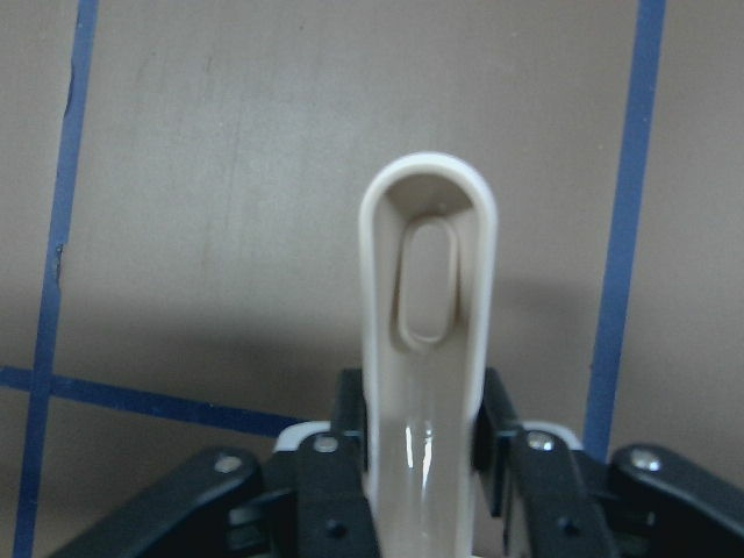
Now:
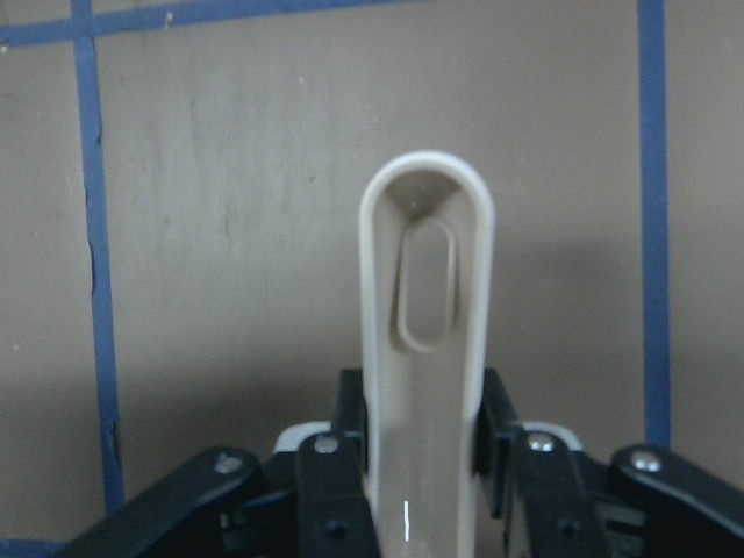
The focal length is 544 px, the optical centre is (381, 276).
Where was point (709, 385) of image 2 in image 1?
[664, 291]
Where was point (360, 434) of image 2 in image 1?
on the gripper
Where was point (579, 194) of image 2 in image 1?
[563, 79]
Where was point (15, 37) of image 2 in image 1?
out of view
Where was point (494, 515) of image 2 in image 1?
on the gripper
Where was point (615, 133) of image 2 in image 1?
[609, 22]
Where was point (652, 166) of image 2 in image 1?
[640, 61]
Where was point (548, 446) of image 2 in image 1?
on the gripper
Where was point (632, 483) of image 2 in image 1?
on the gripper
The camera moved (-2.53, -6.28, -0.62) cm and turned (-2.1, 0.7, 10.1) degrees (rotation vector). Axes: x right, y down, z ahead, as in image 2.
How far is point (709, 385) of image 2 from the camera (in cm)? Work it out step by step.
In image 1: (664, 291)
Lens distortion: small
Without the rotation = (664, 291) rotated by (2.1, -0.7, -10.1) degrees = (653, 222)
Disparity in y = 222 - 385 = -163 px
Pixels from centre = 222 - 276 = -54 px
Depth = (focal length * move down - pixels from centre * move ahead) / disparity = (544 * (-6.28) - (-54) * (-0.62)) / (-163) = (-3416.32 - 33.48) / (-163) = -3449.8 / (-163) = 21.2 cm
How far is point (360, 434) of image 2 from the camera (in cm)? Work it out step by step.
In image 1: it moves with the camera, so can't triangulate
Depth ≈ 11.9 cm
